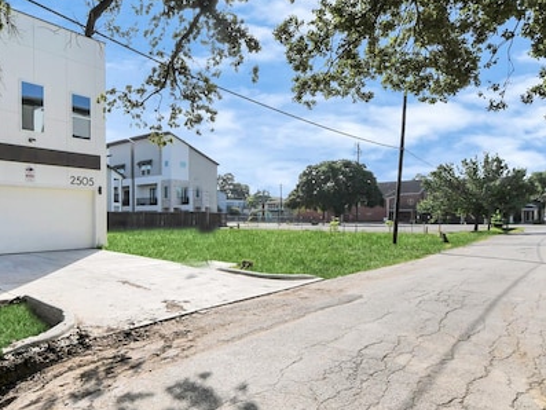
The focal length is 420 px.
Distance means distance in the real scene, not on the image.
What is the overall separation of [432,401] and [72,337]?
4.23m

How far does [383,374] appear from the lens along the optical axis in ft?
14.2

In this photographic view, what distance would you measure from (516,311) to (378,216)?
6895cm

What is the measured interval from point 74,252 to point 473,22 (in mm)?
12753

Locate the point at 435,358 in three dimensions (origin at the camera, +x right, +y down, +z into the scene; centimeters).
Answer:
(178, 172, 491)

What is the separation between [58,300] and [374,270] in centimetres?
849

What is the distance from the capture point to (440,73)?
834cm

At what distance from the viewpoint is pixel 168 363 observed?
4.42 m

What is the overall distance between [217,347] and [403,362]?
2082 mm

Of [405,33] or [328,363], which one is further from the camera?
[405,33]

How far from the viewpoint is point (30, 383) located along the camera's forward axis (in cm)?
401

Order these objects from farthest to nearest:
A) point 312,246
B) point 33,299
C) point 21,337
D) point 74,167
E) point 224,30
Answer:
point 312,246 → point 74,167 → point 224,30 → point 33,299 → point 21,337

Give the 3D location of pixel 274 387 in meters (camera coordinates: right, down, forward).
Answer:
(0.00, 1.69, 3.86)

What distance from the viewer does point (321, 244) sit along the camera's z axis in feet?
63.7

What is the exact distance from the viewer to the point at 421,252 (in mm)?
17939

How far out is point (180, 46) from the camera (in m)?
8.47

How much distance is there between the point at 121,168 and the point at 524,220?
69.8m

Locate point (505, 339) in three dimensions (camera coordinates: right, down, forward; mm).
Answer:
(2998, 1771, 5899)

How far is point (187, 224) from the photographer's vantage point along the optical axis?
35.1 meters

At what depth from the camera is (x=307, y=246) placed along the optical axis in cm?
1776

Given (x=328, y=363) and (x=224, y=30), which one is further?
(x=224, y=30)

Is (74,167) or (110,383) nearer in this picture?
(110,383)

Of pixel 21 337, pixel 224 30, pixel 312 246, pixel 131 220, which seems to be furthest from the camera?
pixel 131 220
